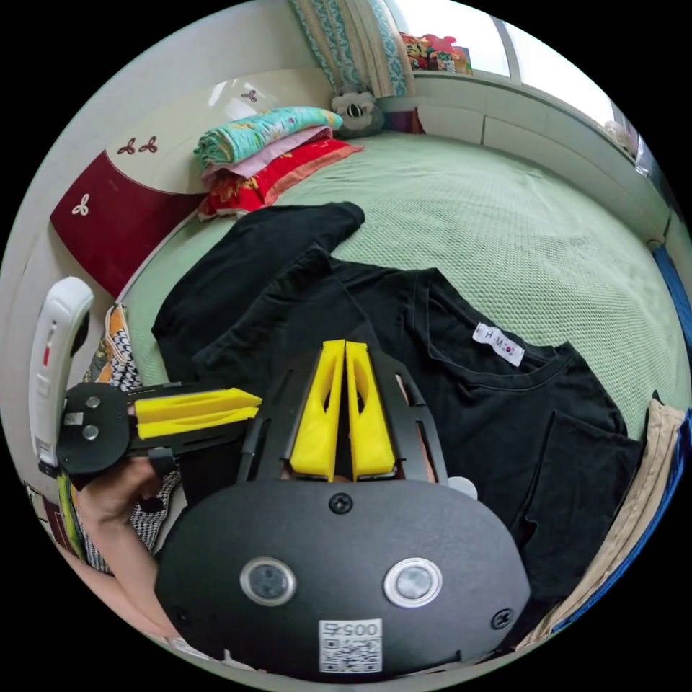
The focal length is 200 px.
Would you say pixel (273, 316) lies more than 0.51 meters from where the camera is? No.
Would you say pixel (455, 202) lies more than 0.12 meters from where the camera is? Yes.
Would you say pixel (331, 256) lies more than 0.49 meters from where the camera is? No.
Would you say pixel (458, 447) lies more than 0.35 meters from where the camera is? No.
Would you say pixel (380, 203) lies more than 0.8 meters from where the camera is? No.
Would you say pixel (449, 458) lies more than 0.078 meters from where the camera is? Yes.
